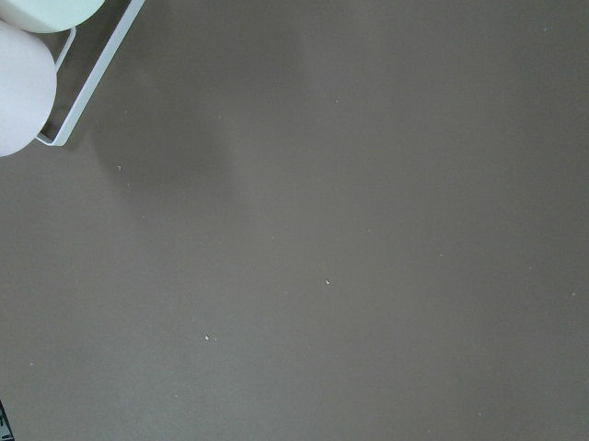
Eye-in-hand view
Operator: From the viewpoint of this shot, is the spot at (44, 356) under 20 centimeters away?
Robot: no
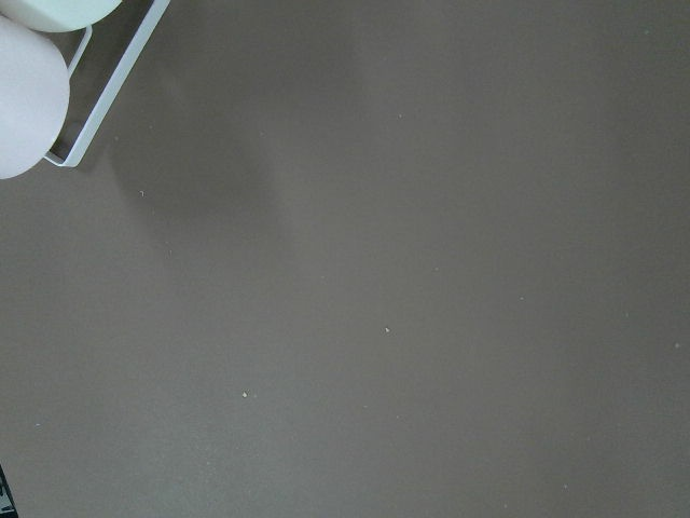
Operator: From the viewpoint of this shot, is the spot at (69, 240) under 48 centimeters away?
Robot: yes
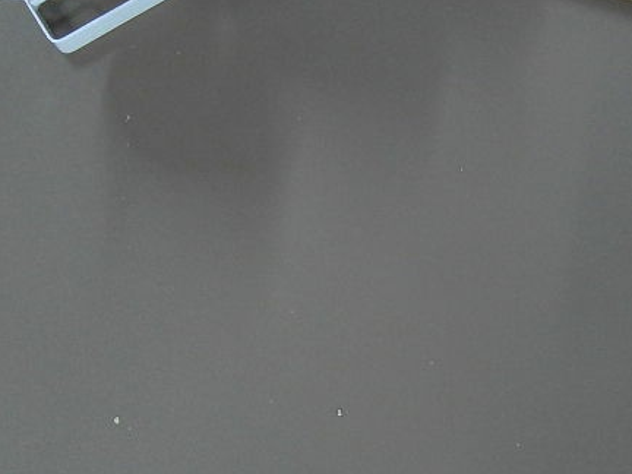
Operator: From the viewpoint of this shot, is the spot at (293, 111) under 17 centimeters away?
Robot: no
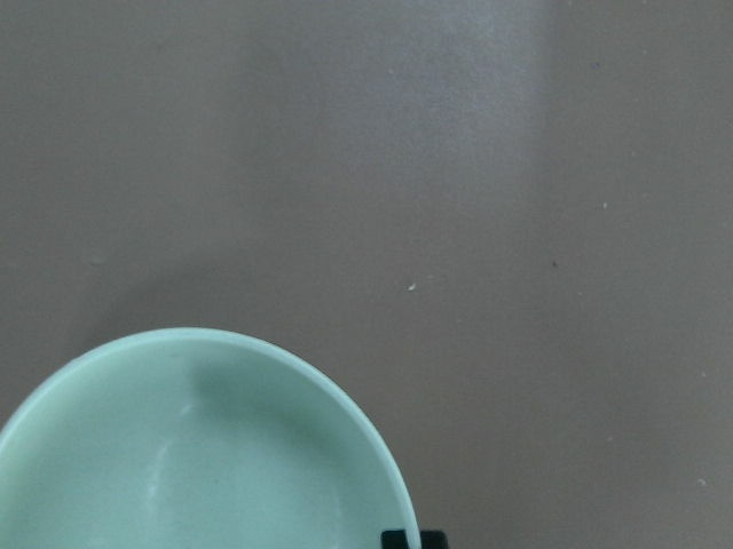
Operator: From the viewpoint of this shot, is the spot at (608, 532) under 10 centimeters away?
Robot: no
